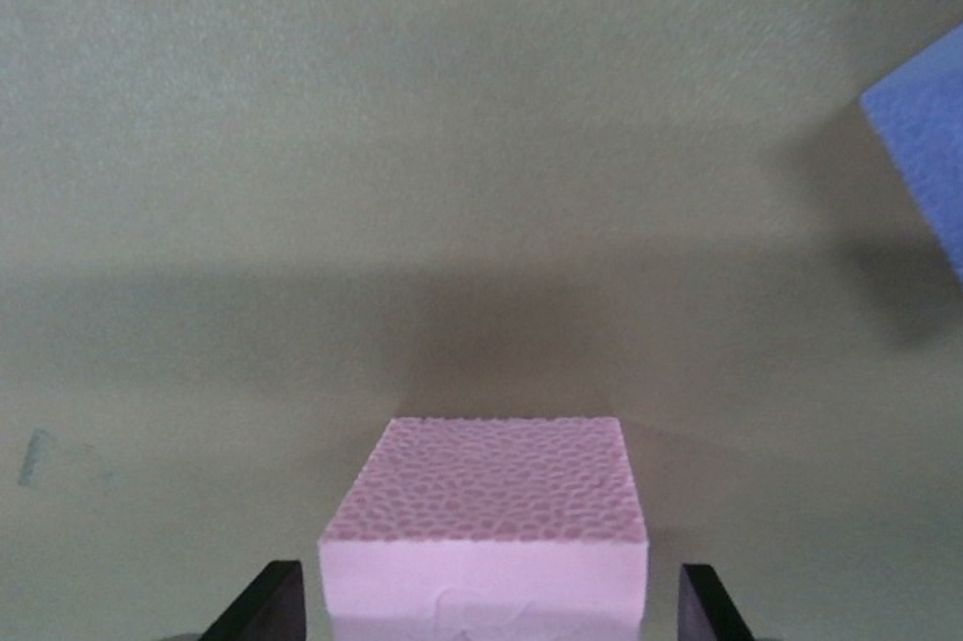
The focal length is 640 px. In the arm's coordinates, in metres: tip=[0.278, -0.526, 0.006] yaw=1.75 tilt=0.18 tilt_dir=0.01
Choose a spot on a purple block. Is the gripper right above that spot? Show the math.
Purple block: at (962, 114)
Where the gripper would land: (491, 599)
Error right in the picture ≈ 0.092 m
Error up in the picture ≈ 0.113 m
Picture right, in the arm's axes = (cos(yaw), sin(yaw)) = (cos(1.75), sin(1.75)) = (-0.178, 0.984)
Picture up, in the arm's axes = (-sin(yaw), cos(yaw)) = (-0.984, -0.178)
Move = error right × picture right + error up × picture up = 0.092 × (-0.178, 0.984) + 0.113 × (-0.984, -0.178) = (-0.128, 0.070) m
Target = tip + move = (0.278, -0.526) + (-0.128, 0.070) = (0.150, -0.456) m
Distance to move = √((-0.128)² + 0.070²) = 0.146 m
Lined up (within 0.02 m)? 0.146 ≥ 0.02, so no
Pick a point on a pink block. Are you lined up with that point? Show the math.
Pink block: at (483, 544)
Where the gripper would land: (491, 599)
Error right in the picture ≈ 0.005 m
Error up in the picture ≈ 0.043 m
Picture right, in the arm's axes = (cos(yaw), sin(yaw)) = (cos(1.75), sin(1.75)) = (-0.178, 0.984)
Picture up, in the arm's axes = (-sin(yaw), cos(yaw)) = (-0.984, -0.178)
Move = error right × picture right + error up × picture up = 0.005 × (-0.178, 0.984) + 0.043 × (-0.984, -0.178) = (-0.043, -0.003) m
Target = tip + move = (0.278, -0.526) + (-0.043, -0.003) = (0.235, -0.529) m
Distance to move = √((-0.043)² + (-0.003)²) = 0.043 m
Lined up (within 0.02 m)? 0.043 ≥ 0.02, so no
